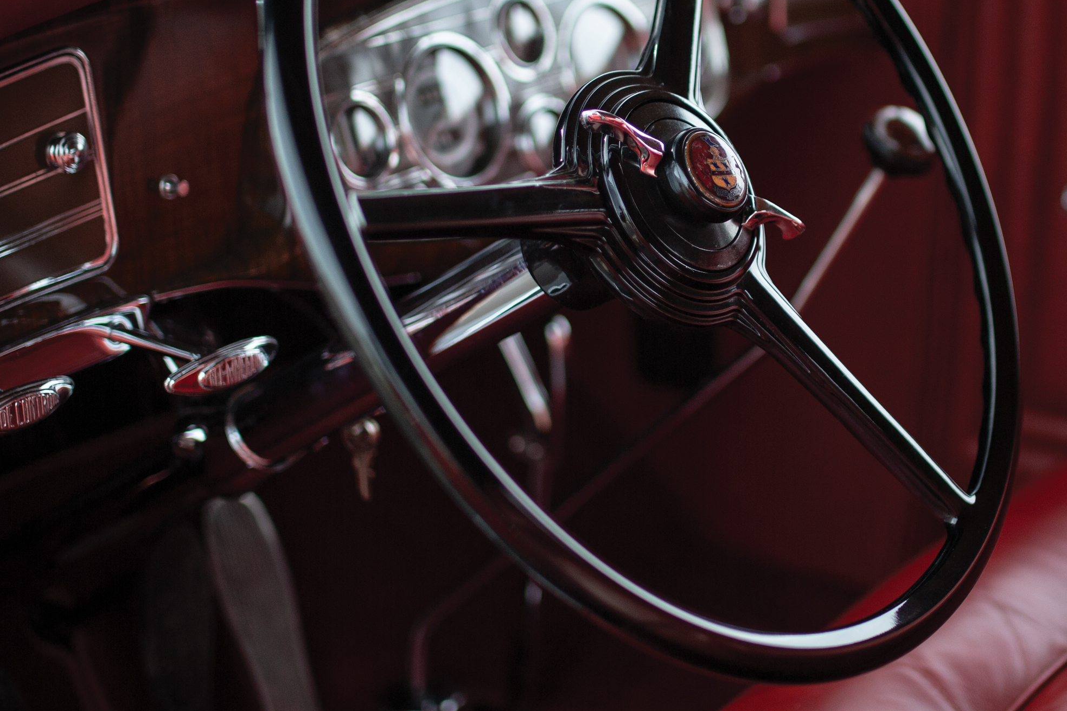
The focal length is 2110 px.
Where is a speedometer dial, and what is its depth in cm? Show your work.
Pixel: (454, 106)
Opposite edges: (441, 34), (467, 178)
Span in pixels = √((467 − 441)² + (178 − 34)²) = 146 px
Physical span ≈ 8.0 cm
Distance = focal length × physical span / span in pixels = 2110 × 8.0 / 146 = 115.6 cm
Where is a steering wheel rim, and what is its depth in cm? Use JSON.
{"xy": [610, 191], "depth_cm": 88.6}
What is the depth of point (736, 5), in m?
1.38
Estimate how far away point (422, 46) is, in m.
1.13
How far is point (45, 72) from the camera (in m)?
0.96
